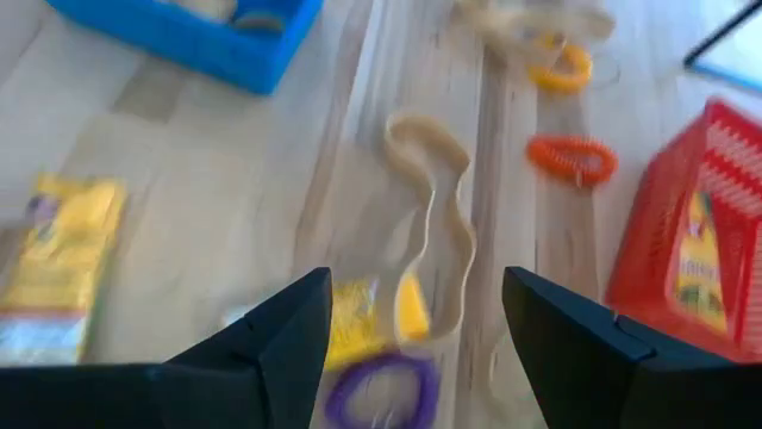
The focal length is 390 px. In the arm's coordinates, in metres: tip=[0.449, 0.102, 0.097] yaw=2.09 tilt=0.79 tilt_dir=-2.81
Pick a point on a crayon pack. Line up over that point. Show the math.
Crayon pack: pixel (370, 315)
Going straight down, the gripper lands at: (381, 321)
Offset right in the image ~ -0.005 m
Offset up in the image ~ 0.004 m
Image right, in the arm's axes = (cos(yaw), sin(yaw)) = (cos(2.09), sin(2.09)) = (-0.496, 0.868)
Image up, in the arm's axes = (-sin(yaw), cos(yaw)) = (-0.868, -0.496)
Move = offset right * image right + offset up * image up = -0.005 * (-0.496, 0.868) + 0.004 * (-0.868, -0.496) = (-0.001, -0.006) m
New position = tip + move = (0.449, 0.102) + (-0.001, -0.006) = (0.448, 0.096) m
Distance to move = sqrt((-0.001)**2 + (-0.006)**2) = 0.006 m
Already lined up (within 0.02 m)? 0.006 < 0.02, so yes
